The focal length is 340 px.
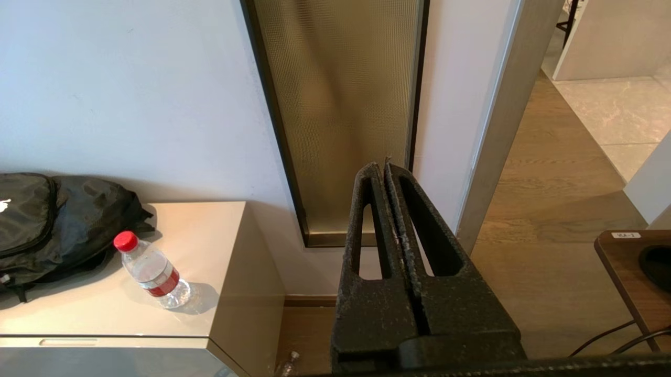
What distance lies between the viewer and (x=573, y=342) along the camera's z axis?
1152 mm

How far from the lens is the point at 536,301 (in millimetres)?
1253

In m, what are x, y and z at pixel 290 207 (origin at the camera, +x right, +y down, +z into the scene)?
(-0.121, 0.047, 0.877)

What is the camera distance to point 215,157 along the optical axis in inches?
29.73

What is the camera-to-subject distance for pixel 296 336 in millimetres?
1221

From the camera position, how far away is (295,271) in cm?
112.4

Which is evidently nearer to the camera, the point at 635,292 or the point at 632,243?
the point at 635,292

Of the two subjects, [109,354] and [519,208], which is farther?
[519,208]

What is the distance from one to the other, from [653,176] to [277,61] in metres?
1.69

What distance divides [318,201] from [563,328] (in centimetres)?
101.3

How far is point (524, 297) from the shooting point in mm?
1267

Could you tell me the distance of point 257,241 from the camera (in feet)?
3.02

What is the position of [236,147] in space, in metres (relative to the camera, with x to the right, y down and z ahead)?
(-0.219, -0.090, 0.733)

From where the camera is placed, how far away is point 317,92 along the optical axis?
25.22 inches

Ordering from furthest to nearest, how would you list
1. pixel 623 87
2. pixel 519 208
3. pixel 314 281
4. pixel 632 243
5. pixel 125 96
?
pixel 623 87 > pixel 519 208 > pixel 314 281 > pixel 125 96 > pixel 632 243

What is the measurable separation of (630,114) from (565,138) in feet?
1.62

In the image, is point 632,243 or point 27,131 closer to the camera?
point 632,243

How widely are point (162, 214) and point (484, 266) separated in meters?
1.18

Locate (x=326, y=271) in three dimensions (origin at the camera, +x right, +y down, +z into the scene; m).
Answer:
(-0.035, 0.272, 1.118)

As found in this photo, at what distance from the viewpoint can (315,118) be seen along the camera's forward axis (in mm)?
685

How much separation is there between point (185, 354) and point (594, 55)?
9.100 feet

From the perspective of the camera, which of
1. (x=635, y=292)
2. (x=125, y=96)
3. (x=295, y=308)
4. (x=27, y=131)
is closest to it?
(x=635, y=292)

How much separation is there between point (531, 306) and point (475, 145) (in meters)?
0.87
